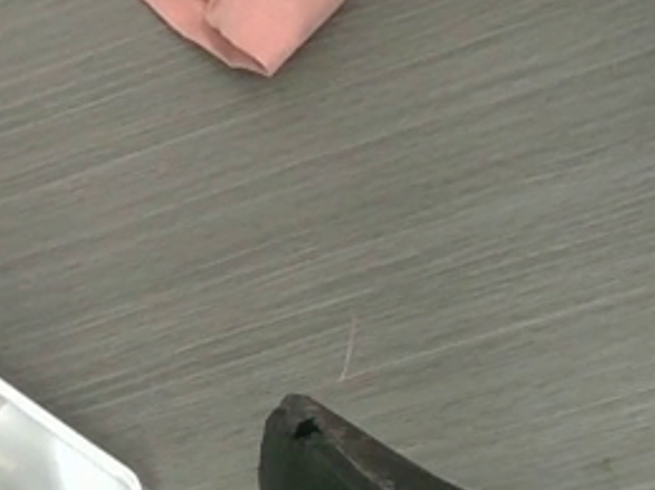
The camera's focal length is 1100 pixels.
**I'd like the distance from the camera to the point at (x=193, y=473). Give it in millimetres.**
452 mm

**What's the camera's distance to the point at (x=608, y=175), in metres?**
0.496 m

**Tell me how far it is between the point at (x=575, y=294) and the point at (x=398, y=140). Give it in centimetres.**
9.6 cm

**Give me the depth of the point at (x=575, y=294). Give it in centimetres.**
47.9 cm

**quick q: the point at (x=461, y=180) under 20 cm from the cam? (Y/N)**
N

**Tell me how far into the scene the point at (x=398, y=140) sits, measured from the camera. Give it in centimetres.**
50.2 cm

